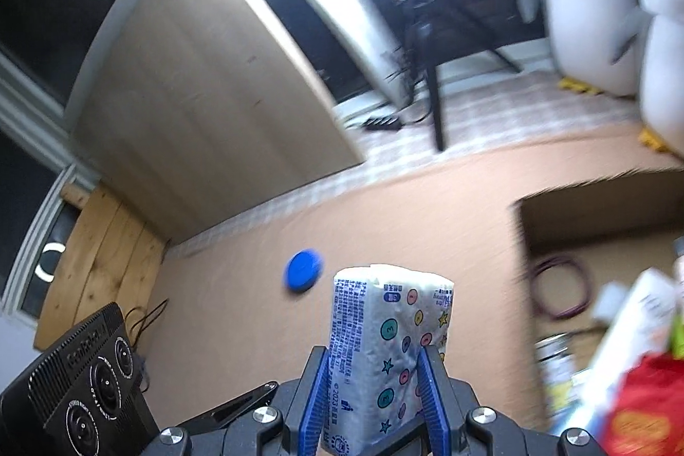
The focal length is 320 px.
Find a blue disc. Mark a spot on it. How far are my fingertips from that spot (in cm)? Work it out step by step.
Where the fingertips would meet: pixel (375, 357), depth ≈ 12.9 cm
Blue disc: pixel (303, 271), depth ≈ 36.9 cm
Forward = object depth - fingertip depth = 36.9 - 12.9 = 24.0 cm
Right of the fingertips ≈ -8.3 cm
Down from the fingertips ≈ -3.6 cm
Total distance = √(forward² + right² + down²) = √(24.0² + (-8.3)² + (-3.6)²) = 25.6 cm
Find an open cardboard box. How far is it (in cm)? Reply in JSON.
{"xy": [602, 188], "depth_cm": 18.0}
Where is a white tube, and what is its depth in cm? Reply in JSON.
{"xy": [628, 318], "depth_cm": 15.9}
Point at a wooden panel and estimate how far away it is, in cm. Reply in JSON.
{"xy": [191, 87], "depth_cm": 34.6}
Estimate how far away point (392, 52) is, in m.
0.356
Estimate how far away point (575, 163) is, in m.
0.257
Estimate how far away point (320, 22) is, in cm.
34.8
